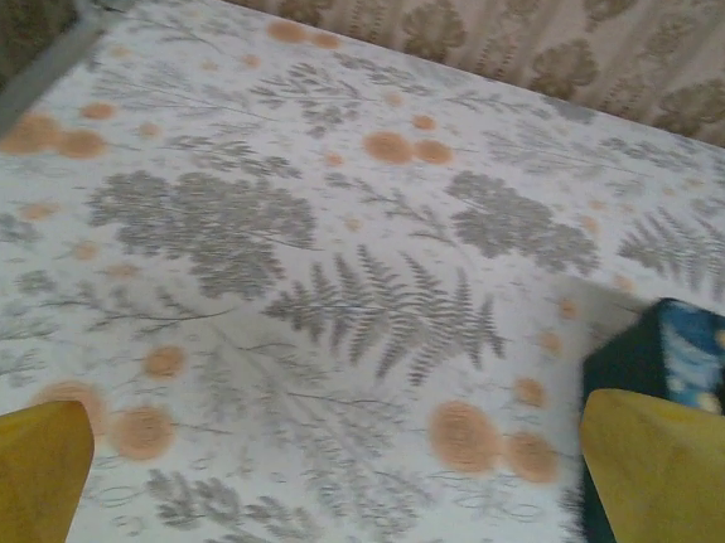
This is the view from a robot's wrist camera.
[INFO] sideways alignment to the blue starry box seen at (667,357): 17.2 cm to the right
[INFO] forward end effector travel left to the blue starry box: 12.8 cm
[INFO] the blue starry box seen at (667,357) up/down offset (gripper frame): 8.9 cm down
